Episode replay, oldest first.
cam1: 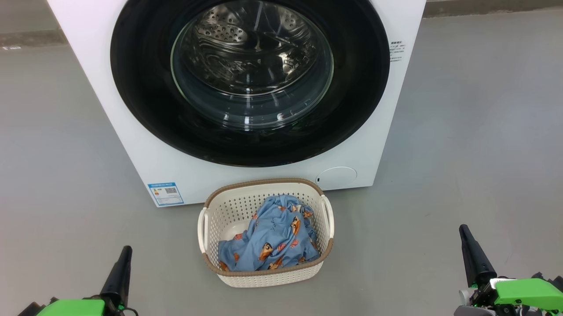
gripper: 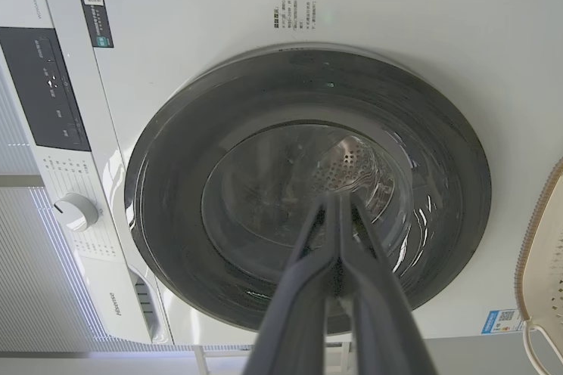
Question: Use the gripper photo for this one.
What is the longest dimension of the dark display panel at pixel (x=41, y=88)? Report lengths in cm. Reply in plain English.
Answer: I'd say 14.8 cm.

